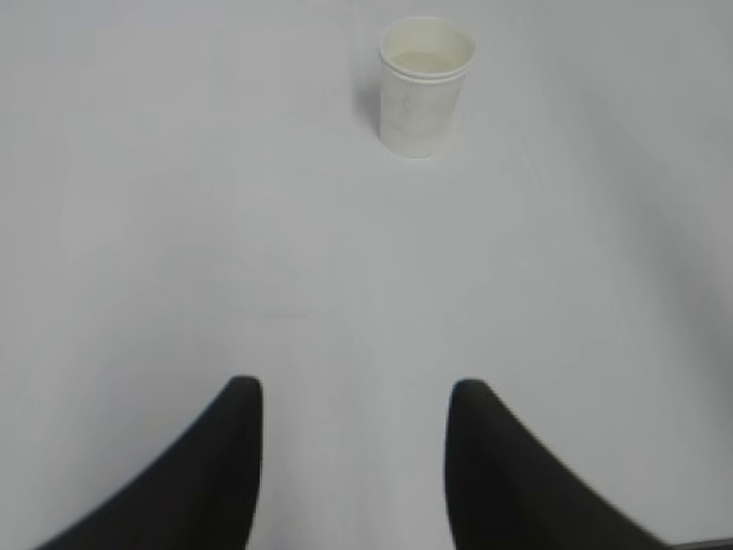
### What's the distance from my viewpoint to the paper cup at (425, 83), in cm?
43

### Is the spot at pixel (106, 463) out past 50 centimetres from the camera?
No

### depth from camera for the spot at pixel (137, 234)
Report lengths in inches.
17

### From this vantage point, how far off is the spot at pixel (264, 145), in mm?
488

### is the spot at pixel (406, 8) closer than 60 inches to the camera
Yes

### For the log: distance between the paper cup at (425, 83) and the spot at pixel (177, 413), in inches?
10

